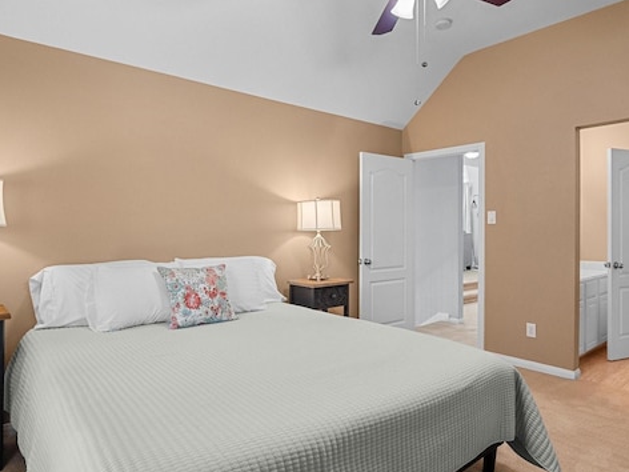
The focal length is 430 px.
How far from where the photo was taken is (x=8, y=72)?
2541 millimetres

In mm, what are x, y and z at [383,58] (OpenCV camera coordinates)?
(619, -1631, 4009)

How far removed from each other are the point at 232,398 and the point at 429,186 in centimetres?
485

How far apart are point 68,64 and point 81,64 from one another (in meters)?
0.08

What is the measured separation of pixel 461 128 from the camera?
448 cm

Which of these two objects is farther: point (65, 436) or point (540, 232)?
point (540, 232)

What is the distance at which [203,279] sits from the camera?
270 cm

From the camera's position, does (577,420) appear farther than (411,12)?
Yes

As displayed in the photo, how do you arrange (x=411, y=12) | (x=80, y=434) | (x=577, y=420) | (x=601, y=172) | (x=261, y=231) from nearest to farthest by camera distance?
(x=80, y=434) → (x=411, y=12) → (x=577, y=420) → (x=261, y=231) → (x=601, y=172)

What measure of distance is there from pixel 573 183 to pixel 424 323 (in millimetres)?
2653

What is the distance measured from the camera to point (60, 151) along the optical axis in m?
2.74

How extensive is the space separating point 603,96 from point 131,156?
3.67 meters

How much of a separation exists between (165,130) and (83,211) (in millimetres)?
857

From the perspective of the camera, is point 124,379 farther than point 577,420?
No

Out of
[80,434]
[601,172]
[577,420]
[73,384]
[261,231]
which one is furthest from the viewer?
[601,172]

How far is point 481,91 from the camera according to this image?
14.1 feet

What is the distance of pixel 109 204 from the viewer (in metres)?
2.95

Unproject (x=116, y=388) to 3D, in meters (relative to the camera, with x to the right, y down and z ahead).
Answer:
(-0.73, 0.56, 1.56)

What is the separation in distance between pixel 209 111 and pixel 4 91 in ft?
4.58

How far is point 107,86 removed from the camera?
293cm

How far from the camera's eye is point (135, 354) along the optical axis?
78.6 inches

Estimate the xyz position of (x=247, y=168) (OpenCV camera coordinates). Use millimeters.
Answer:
(-590, -582, 3721)

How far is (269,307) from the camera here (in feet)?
10.5
